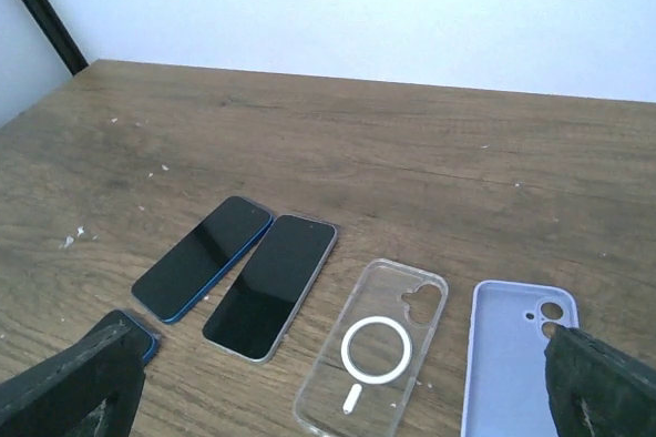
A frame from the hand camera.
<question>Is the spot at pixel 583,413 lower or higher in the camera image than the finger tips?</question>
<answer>lower</answer>
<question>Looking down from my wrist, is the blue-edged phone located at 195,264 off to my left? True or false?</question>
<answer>true</answer>
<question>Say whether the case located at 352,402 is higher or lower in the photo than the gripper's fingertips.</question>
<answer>lower</answer>
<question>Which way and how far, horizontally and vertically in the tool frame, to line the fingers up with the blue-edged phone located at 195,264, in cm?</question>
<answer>left: 14.5, then down: 17.0</answer>
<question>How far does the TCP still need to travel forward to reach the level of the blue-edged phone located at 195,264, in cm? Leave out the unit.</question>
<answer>28.5</answer>
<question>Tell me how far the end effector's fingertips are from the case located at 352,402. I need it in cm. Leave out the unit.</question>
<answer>25.3</answer>
